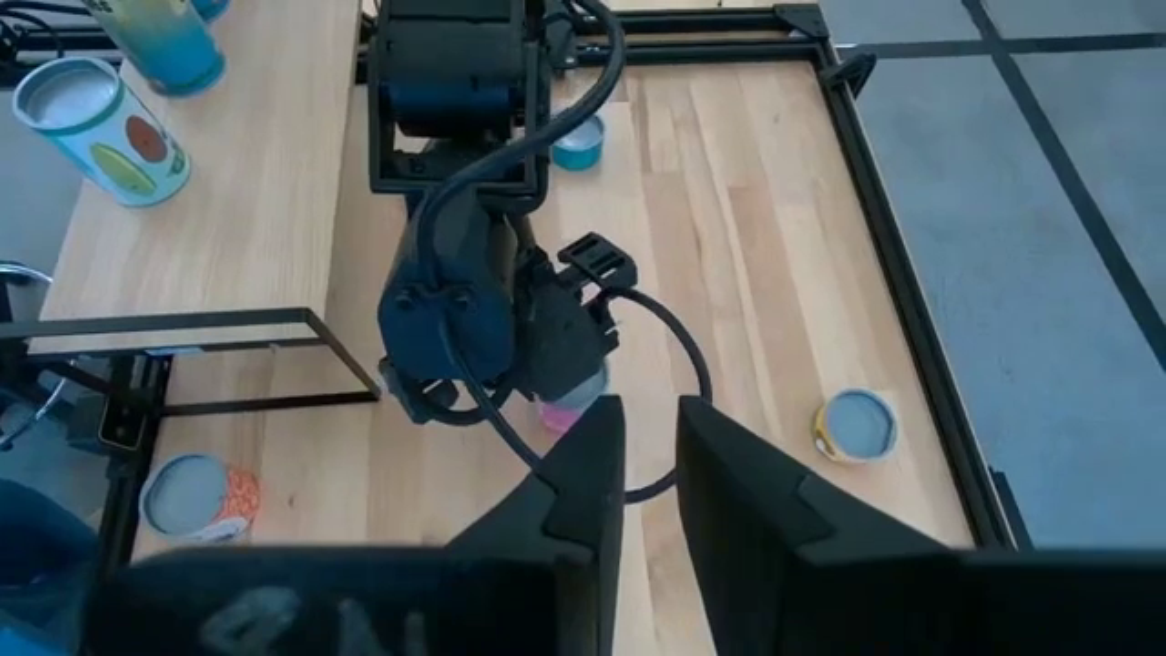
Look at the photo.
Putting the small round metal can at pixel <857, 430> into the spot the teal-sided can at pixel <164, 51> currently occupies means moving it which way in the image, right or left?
left
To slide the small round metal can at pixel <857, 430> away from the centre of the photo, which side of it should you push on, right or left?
left
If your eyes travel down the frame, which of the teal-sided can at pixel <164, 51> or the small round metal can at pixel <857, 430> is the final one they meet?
the small round metal can
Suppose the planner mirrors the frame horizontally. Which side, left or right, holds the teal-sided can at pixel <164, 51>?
right
